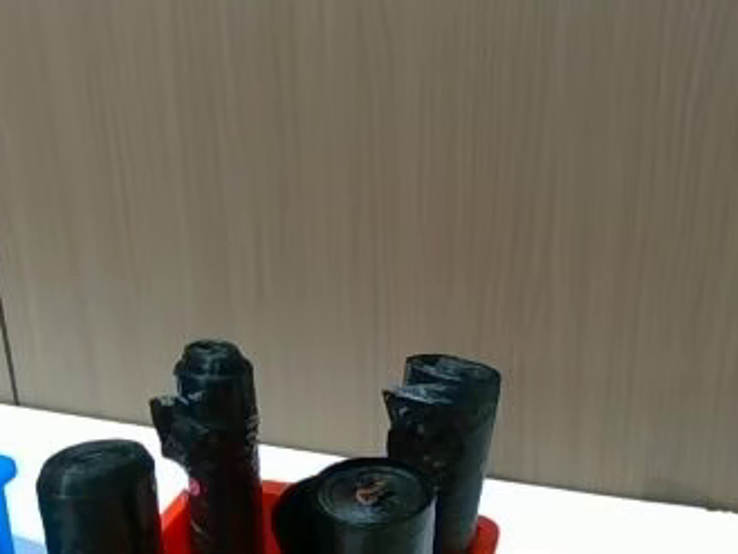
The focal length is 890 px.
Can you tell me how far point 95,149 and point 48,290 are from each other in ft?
0.428

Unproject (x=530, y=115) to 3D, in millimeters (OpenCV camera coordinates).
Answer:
(101, -100, 560)

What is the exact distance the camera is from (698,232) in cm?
54.9

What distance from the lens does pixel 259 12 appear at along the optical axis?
1.948 ft

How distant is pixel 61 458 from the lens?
338 mm

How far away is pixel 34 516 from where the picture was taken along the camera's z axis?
1.959ft

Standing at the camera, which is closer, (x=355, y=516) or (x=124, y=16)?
(x=355, y=516)

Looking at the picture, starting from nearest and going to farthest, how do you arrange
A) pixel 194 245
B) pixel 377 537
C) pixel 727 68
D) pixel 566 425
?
1. pixel 377 537
2. pixel 727 68
3. pixel 566 425
4. pixel 194 245

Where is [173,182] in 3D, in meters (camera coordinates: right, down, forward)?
(-0.142, -0.068, 0.651)

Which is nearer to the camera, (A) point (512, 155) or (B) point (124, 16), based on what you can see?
(A) point (512, 155)

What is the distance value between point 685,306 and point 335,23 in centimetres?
28.9

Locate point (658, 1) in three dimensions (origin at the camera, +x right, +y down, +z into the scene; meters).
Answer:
(0.167, -0.159, 0.519)

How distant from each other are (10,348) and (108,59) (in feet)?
0.886

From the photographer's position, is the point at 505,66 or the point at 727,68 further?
the point at 505,66

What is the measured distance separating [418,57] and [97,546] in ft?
1.201

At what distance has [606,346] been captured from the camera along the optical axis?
1.932 feet

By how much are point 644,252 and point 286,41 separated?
271 millimetres

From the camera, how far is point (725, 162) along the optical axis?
0.533 m

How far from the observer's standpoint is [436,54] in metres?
0.566

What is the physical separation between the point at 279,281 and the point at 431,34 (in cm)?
20.6

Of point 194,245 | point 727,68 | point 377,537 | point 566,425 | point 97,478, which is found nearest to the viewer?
point 377,537

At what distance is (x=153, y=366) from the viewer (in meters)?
0.706

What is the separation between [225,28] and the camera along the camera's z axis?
1.982 ft
